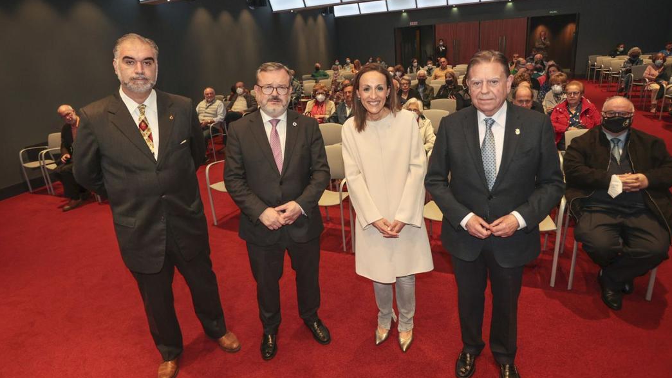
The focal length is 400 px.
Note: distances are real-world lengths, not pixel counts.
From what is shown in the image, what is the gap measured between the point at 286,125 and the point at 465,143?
1.02 meters

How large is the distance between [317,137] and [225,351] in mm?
1615

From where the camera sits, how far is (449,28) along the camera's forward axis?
742 inches

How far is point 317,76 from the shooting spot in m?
14.4

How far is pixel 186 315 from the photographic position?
10.7ft

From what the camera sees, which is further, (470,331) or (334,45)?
(334,45)

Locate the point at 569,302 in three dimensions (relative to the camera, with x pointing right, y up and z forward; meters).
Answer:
(1.78, -0.87, 3.03)

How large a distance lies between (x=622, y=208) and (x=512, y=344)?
1531 mm

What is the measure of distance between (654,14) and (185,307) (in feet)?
65.6

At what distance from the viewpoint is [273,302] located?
2.61 m

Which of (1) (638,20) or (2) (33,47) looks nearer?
(2) (33,47)

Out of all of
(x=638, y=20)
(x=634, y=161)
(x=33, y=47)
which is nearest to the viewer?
(x=634, y=161)

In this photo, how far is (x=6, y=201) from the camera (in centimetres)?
680

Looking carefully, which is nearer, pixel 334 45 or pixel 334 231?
pixel 334 231

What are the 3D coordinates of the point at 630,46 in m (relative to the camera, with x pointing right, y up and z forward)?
(12.18, 5.91, 16.34)

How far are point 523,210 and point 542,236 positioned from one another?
251 cm

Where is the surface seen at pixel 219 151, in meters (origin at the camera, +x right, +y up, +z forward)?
(-2.53, 0.82, 8.78)

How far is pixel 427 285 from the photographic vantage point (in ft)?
11.2

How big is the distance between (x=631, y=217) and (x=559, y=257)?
870mm

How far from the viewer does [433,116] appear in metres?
5.48

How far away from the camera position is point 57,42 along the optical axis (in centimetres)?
764

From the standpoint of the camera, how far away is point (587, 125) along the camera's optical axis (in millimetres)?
4457

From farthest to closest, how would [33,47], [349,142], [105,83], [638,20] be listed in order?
[638,20] → [105,83] → [33,47] → [349,142]
